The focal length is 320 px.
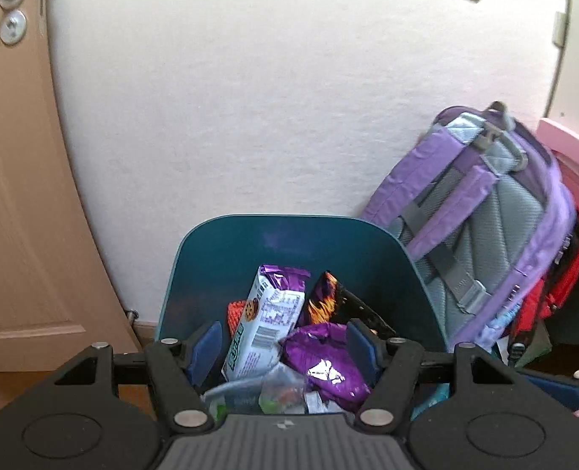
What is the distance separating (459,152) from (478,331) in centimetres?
26.2

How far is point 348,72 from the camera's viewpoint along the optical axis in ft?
1.572

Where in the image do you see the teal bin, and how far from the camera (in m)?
(288, 243), 0.359 m

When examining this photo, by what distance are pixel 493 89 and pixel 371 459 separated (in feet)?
2.201

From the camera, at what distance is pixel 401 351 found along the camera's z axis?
0.089m

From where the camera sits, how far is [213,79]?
0.473m

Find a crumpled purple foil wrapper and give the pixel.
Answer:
(326, 361)

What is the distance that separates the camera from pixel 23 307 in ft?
1.886

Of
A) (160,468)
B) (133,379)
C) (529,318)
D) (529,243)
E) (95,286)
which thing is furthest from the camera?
(95,286)

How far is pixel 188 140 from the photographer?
1.772ft

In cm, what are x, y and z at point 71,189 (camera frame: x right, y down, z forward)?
(-40.7, -9.0, 48.7)

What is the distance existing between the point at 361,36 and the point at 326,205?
0.343 meters

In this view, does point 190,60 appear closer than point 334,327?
No

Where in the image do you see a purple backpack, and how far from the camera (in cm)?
(478, 230), 36.7 cm

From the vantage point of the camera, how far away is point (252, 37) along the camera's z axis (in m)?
0.434

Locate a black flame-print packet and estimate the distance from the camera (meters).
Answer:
[330, 302], 0.365 meters

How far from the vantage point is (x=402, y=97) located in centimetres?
50.7

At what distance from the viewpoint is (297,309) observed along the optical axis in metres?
0.338

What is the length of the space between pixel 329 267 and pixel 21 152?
1.791 feet

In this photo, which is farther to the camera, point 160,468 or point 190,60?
point 190,60

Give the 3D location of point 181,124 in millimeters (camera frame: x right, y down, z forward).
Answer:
(-190, -199, 518)

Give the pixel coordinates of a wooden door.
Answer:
[4, 179]
